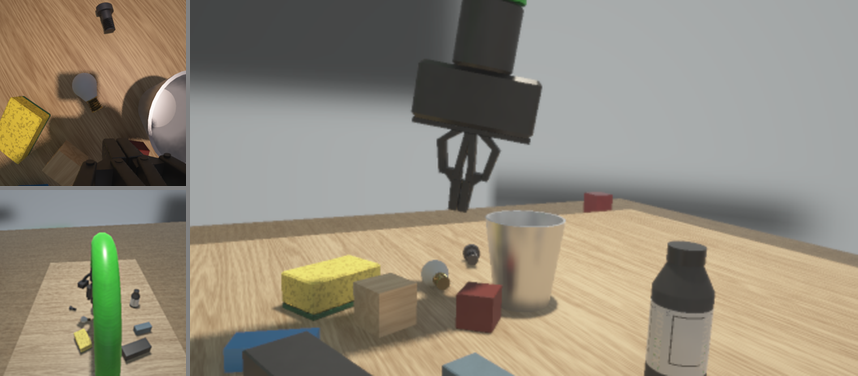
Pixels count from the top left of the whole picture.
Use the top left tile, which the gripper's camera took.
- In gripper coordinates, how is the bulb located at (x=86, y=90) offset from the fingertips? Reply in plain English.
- To bring the fingertips to the bulb located at (x=86, y=90), the gripper must move 1.8 cm to the left, 4.1 cm up and 8.1 cm forward.
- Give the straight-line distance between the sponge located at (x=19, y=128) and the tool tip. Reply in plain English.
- From the end effector fingertips to the sponge located at (x=19, y=128) it is 13.7 cm.
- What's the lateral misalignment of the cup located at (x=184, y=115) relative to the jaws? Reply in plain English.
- The lateral move that lines the hand up with the cup located at (x=184, y=115) is 11.4 cm to the right.
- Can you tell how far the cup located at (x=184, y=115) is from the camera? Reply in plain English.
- The depth of the cup located at (x=184, y=115) is 18.1 cm.
